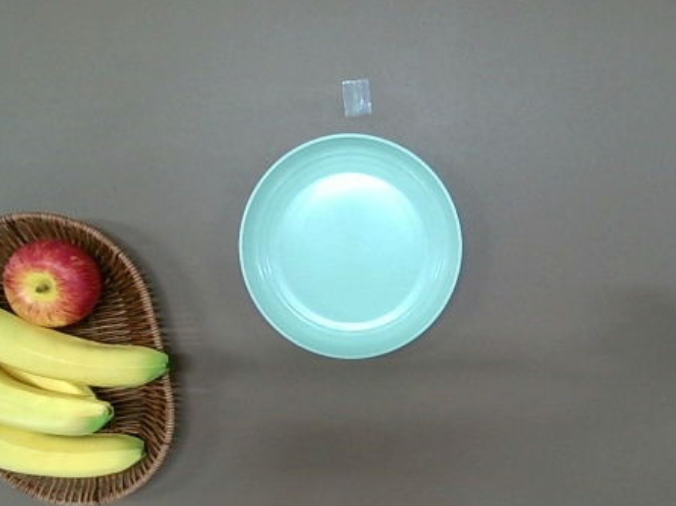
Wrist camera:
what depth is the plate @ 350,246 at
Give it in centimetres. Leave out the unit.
53.8

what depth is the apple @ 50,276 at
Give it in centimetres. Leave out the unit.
49.0

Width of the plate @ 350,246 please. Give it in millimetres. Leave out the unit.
196

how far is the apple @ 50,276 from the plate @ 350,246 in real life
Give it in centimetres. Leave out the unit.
25.7

